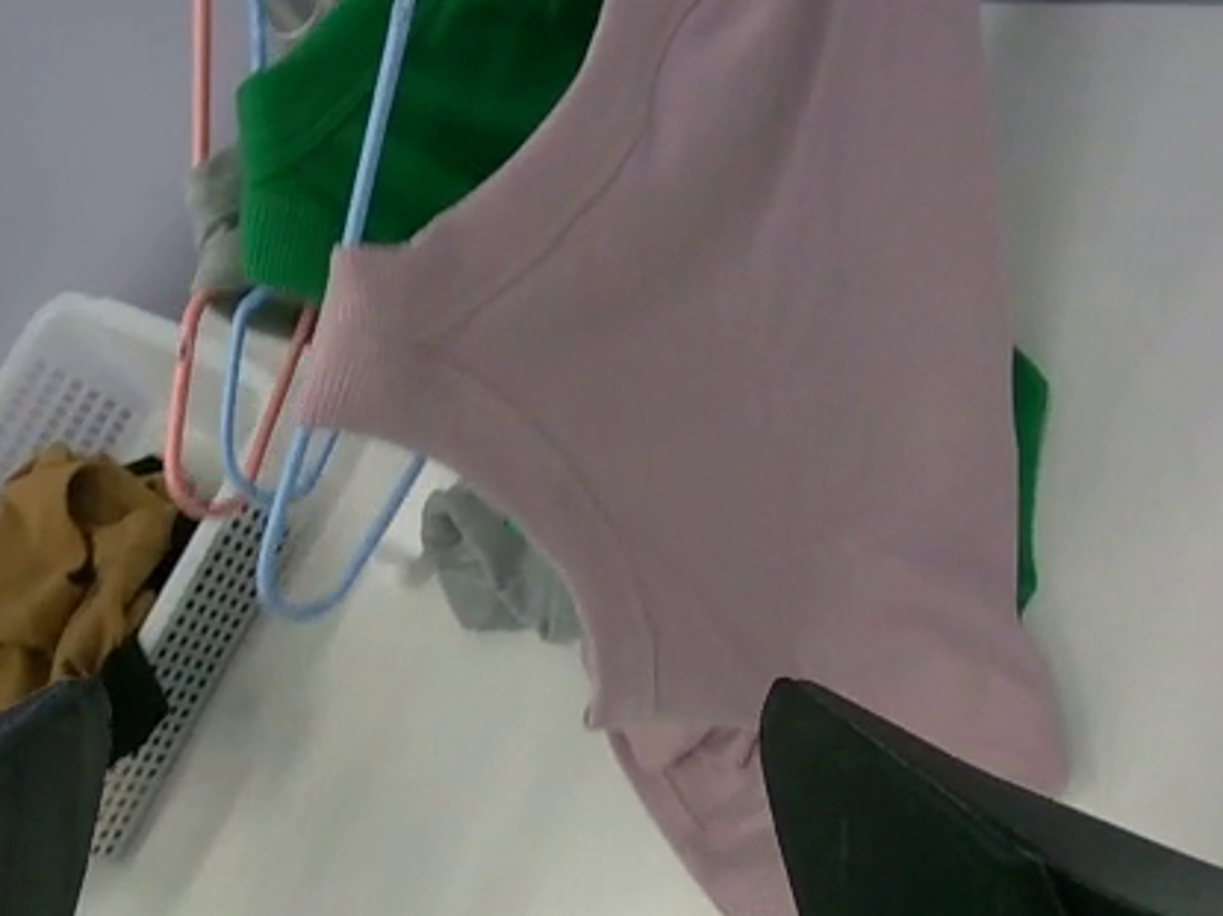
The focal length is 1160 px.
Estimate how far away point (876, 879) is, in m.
0.113
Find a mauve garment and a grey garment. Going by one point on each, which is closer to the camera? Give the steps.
Mauve garment: at (705, 337), depth ≈ 34.9 cm
Grey garment: at (502, 587), depth ≈ 61.5 cm
Comparison: 34.9 < 61.5
Answer: mauve garment
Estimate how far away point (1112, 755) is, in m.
0.462
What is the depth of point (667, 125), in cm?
30.8
